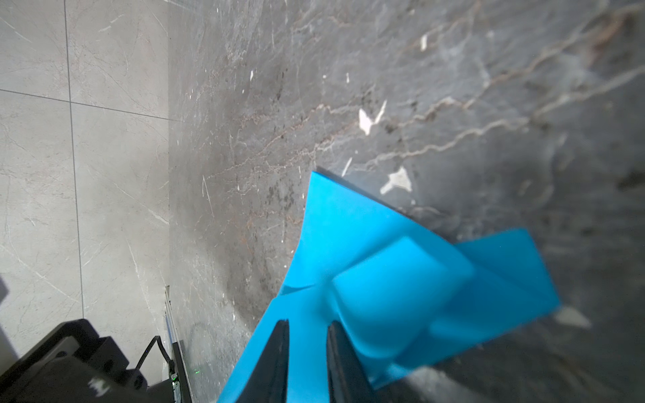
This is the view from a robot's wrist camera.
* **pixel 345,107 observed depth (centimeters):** 9.0
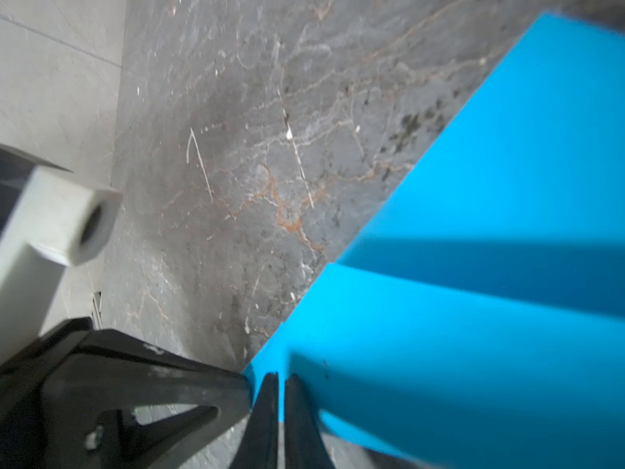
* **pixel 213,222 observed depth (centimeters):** 16.6
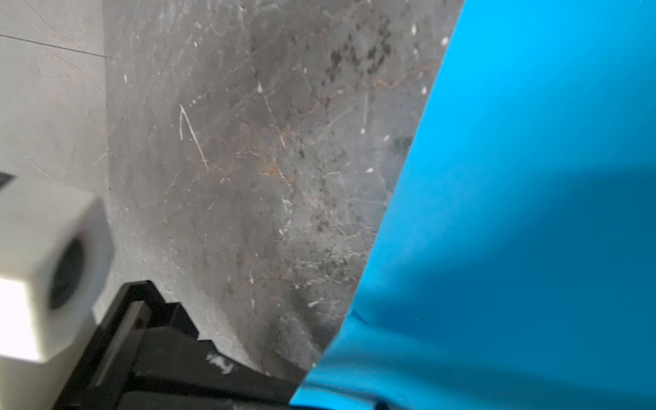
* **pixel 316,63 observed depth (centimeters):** 14.0
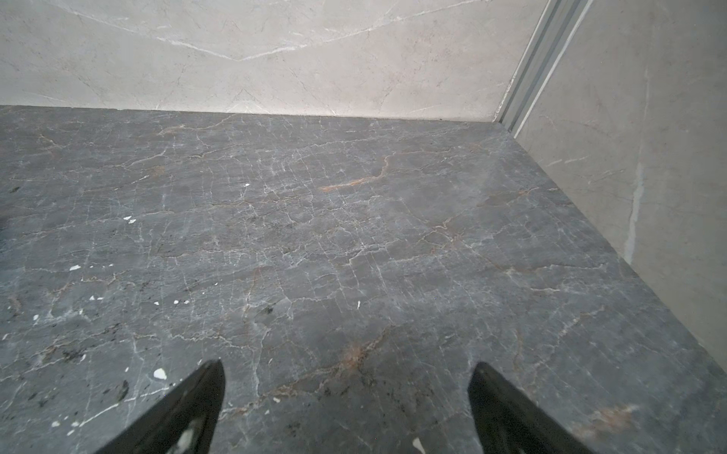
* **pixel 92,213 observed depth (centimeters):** 24.1
